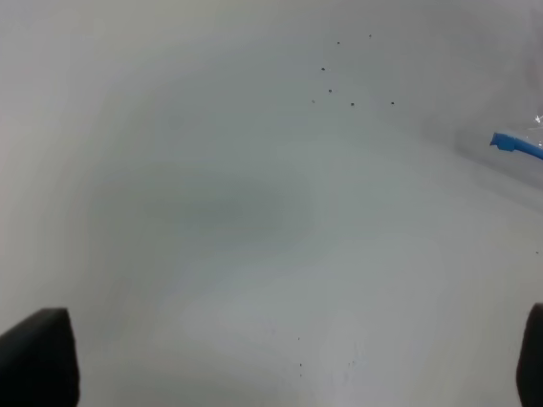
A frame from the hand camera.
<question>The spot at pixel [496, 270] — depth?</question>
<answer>Close to 15.3in.</answer>
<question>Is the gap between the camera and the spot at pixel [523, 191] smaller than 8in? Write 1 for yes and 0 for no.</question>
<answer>0</answer>
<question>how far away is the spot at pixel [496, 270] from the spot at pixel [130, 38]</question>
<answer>About 14.7in, straight-line.</answer>
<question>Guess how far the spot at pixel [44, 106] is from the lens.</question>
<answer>Roughly 19.5in from the viewpoint.</answer>
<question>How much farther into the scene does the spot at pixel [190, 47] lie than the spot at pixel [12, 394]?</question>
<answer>About 17.0in.</answer>
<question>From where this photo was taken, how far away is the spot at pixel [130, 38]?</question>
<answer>Maybe 21.2in.</answer>
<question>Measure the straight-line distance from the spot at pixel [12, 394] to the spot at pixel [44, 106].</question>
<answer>Somewhere around 17.2in.</answer>
